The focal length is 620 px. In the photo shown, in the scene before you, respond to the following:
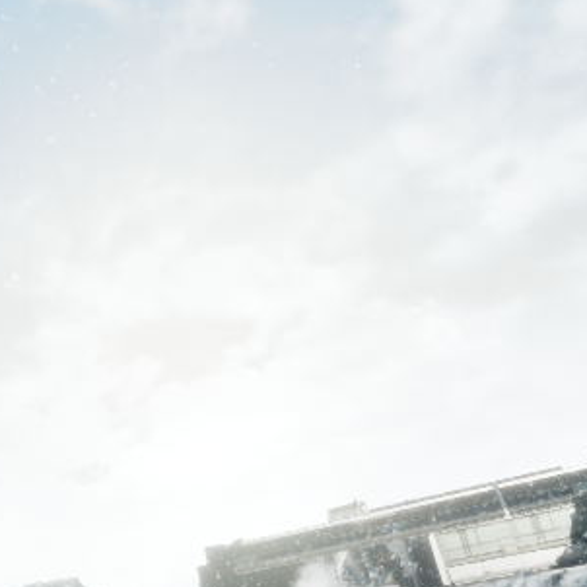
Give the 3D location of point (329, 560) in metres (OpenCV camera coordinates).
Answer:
(1.85, 15.64, 34.63)

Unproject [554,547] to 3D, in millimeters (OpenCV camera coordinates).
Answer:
(12844, 13277, 32680)

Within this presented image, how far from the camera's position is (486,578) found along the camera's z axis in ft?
108

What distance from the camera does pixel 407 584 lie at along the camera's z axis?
3938 cm

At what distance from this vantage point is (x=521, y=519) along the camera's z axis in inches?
1315

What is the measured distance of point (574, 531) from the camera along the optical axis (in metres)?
32.7

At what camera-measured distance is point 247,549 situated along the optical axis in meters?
38.6

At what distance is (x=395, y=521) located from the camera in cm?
3672

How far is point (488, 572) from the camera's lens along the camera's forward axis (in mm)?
32900

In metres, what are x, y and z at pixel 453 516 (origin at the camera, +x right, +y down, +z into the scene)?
(10.41, 15.57, 42.73)

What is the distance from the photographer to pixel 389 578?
40.8 meters

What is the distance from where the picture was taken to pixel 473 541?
33.6m
